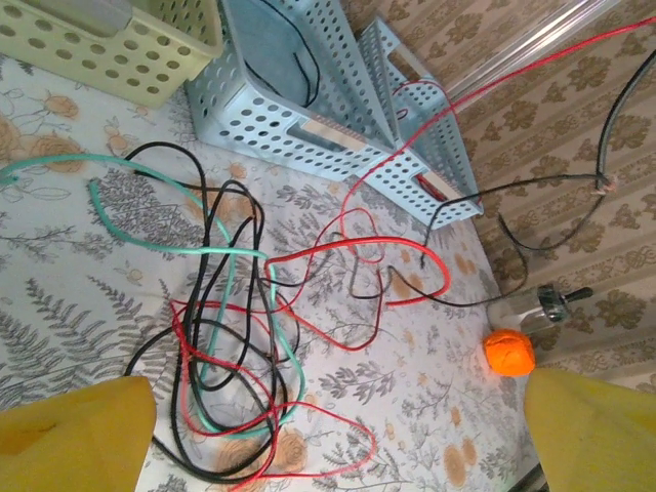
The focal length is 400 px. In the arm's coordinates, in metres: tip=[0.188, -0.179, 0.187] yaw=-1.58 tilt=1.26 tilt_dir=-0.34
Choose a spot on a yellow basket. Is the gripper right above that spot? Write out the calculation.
Yellow basket: at (139, 62)
Spot straight below the gripper: (77, 477)
Offset right in the image ≈ -0.066 m, after correcting for the viewing angle (in raw pixels, the point is right of the landing spot)
Offset up in the image ≈ 0.239 m
Image right, in the arm's axes = (cos(yaw), sin(yaw)) = (cos(-1.58), sin(-1.58)) = (-0.009, -1.000)
Image up, in the arm's axes = (-sin(yaw), cos(yaw)) = (1.000, -0.009)
Move = offset right × image right + offset up × image up = -0.066 × (-0.009, -1.000) + 0.239 × (1.000, -0.009) = (0.240, 0.064) m
New position = tip + move = (0.188, -0.179) + (0.240, 0.064) = (0.428, -0.115) m
Length of the move = √(0.240² + 0.064²) = 0.248 m
Lined up (within 0.02 m)? 0.248 ≥ 0.02, so no
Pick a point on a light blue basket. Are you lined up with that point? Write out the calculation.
Light blue basket: at (331, 138)
Spot straight below the gripper: (77, 477)
Offset right in the image ≈ 0.091 m
Offset up in the image ≈ 0.270 m
Image right, in the arm's axes = (cos(yaw), sin(yaw)) = (cos(-1.58), sin(-1.58)) = (-0.009, -1.000)
Image up, in the arm's axes = (-sin(yaw), cos(yaw)) = (1.000, -0.009)
Move = offset right × image right + offset up × image up = 0.091 × (-0.009, -1.000) + 0.270 × (1.000, -0.009) = (0.269, -0.093) m
New position = tip + move = (0.188, -0.179) + (0.269, -0.093) = (0.457, -0.272) m
Length of the move = √(0.269² + (-0.093)²) = 0.285 m
Lined up (within 0.02 m)? 0.285 ≥ 0.02, so no
